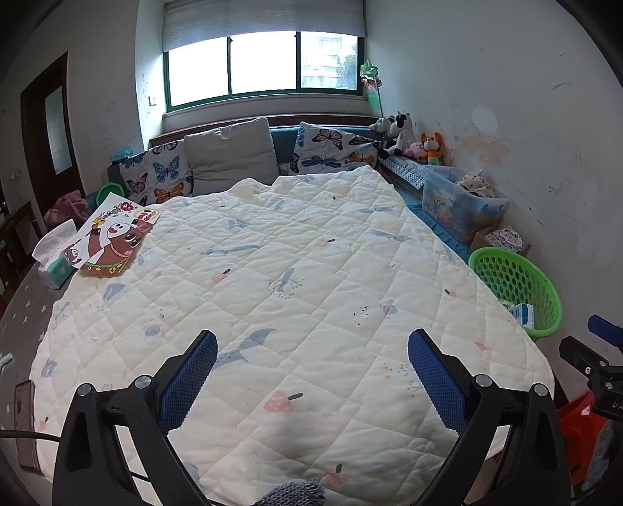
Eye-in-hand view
**Report the depth value at pixel (125, 322). Report lengths in inches. Answer in JSON.**
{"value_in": 10}

**Report the depth value at pixel (329, 355). Report lengths in inches. Answer in JSON.**
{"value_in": 9}

**Report the depth value at pixel (231, 261). Report lengths in inches. Answer in JSON.**
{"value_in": 14}

